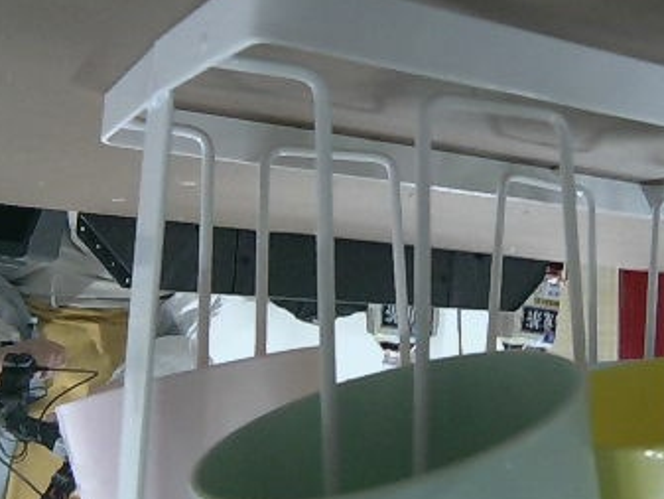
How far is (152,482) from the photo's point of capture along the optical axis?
230 mm

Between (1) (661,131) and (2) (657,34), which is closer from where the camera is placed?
(2) (657,34)

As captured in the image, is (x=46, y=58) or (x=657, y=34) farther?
(x=46, y=58)

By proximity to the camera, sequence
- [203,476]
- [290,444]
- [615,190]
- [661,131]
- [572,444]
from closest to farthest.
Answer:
[572,444]
[203,476]
[290,444]
[661,131]
[615,190]

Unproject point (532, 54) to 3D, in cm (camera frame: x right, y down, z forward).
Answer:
(4.2, -4.1, 18.6)

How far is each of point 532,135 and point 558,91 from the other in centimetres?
10.5

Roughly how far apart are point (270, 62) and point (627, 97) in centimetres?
7.8

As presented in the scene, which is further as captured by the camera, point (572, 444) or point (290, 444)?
point (290, 444)

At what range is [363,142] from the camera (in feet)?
1.01

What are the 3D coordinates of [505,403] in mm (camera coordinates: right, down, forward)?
(38, 34, 201)

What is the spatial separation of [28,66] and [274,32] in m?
0.11

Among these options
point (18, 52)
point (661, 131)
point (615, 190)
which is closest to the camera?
point (18, 52)

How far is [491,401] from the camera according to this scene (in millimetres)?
203

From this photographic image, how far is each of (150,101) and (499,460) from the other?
0.12 metres

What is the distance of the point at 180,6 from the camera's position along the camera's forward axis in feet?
0.63

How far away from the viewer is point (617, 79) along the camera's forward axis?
7.72 inches

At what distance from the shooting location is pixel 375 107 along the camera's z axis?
266mm

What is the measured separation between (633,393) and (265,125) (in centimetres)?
14.1

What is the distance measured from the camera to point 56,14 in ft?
0.67

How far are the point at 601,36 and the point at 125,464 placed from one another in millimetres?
139

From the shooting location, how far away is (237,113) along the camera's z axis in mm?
287

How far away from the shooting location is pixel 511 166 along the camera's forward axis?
336 millimetres

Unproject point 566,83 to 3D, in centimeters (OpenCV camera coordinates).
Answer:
(5.0, -3.5, 18.9)
